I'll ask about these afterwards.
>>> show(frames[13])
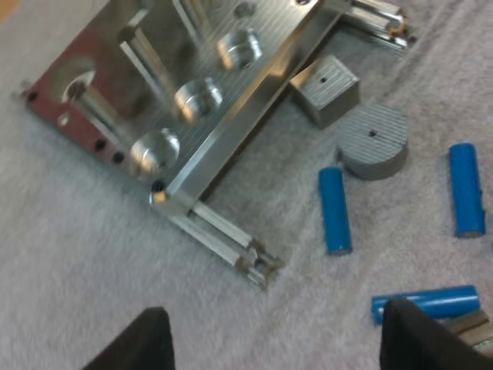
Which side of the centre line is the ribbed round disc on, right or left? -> right
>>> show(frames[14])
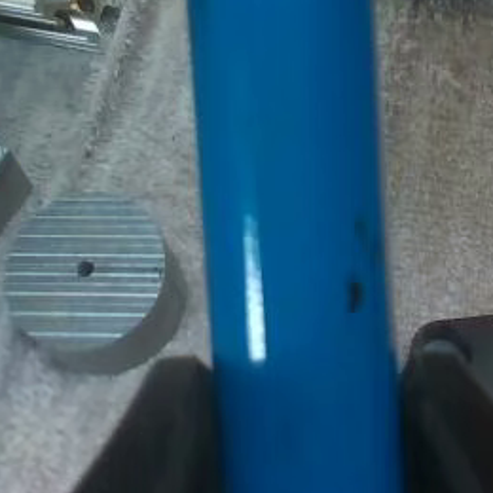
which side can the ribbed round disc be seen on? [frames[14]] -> left
